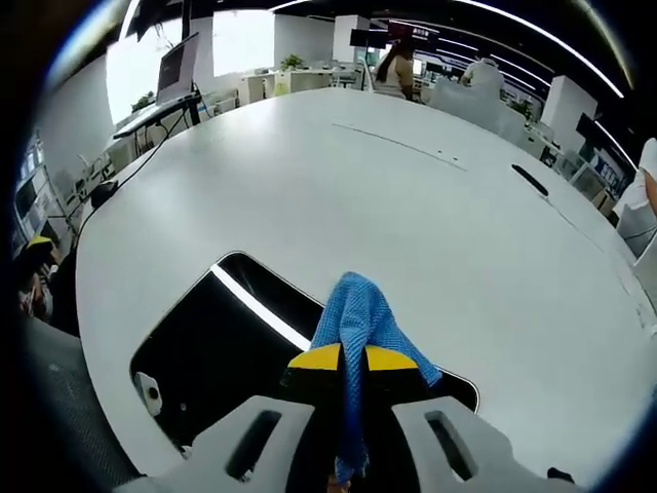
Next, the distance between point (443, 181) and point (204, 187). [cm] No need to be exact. Roughly 34 cm
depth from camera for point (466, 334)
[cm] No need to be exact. Roughly 14 cm
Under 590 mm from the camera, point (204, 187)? Yes
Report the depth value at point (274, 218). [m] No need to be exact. Roughly 0.21 m
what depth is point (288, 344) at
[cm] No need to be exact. Roughly 13 cm
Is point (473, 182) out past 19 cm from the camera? Yes
